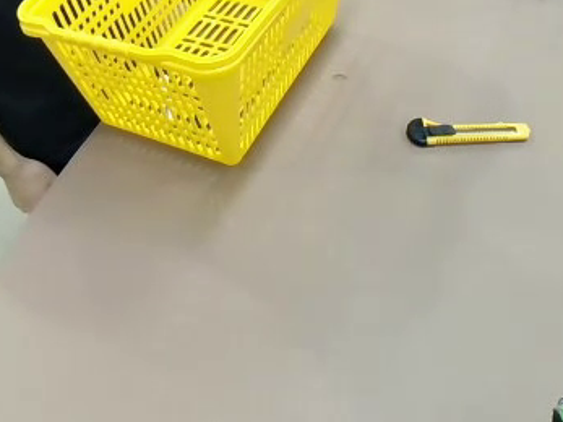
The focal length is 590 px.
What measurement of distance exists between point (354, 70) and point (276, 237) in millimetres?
254

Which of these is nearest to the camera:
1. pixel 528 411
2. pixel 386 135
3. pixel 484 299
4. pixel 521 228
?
pixel 528 411

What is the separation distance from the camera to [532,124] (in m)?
0.654

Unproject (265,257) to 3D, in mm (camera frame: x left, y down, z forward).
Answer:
(16, 45, 580)

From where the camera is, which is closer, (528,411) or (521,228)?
(528,411)

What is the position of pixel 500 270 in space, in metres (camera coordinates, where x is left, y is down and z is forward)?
(-0.217, 0.058, 0.553)

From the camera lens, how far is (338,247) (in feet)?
1.902

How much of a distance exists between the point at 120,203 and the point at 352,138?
26.7 cm

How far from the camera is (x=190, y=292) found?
565 millimetres

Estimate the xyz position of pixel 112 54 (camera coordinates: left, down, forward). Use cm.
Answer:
(15.3, -14.0, 50.2)

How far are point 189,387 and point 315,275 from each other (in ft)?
0.530

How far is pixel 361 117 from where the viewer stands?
2.202ft

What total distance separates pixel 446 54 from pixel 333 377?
1.465ft

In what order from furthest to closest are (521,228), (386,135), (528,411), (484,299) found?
(386,135), (521,228), (484,299), (528,411)

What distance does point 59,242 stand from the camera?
0.606 m

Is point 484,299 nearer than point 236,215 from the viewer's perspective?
Yes

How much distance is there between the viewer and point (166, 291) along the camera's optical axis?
1.860 ft

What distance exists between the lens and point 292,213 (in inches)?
23.85

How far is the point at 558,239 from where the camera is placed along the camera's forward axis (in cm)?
56.8

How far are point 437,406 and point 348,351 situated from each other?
0.313ft

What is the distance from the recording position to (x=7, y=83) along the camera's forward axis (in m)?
0.754

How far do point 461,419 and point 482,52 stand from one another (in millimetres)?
479

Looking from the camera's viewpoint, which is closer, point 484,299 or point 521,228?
point 484,299
